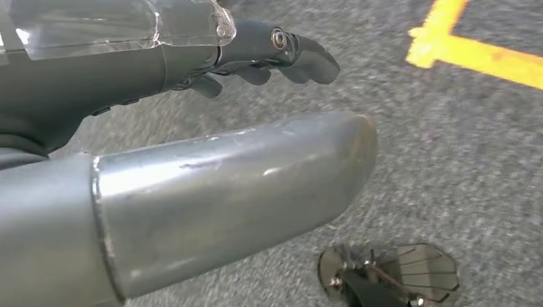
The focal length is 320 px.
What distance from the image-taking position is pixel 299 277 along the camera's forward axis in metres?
0.463

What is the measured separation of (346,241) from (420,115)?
7.43 inches

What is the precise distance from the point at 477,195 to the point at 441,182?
0.126 ft

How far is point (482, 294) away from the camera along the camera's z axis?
14.12 inches

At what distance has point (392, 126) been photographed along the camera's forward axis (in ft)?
1.345

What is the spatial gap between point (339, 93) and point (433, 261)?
241mm

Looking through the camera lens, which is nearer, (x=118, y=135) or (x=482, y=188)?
(x=482, y=188)

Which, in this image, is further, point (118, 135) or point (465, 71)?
point (118, 135)

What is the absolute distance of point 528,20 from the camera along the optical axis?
13.60 inches

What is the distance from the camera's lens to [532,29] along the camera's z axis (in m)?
0.344

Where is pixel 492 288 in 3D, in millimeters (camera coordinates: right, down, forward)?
(241, 148, 355)

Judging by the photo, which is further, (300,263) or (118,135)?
(118,135)

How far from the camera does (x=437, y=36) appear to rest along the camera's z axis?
38.7cm

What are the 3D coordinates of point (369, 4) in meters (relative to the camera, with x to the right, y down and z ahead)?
(0.133, -0.204, 0.428)

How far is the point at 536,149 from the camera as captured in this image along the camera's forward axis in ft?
1.115

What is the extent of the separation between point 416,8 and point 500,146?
0.638 ft

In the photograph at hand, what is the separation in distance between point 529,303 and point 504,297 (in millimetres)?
21

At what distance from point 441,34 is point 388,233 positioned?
10.01 inches

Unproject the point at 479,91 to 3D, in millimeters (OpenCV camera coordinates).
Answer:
(238, -71, 365)

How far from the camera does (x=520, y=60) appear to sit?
1.141ft

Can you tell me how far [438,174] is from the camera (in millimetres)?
383
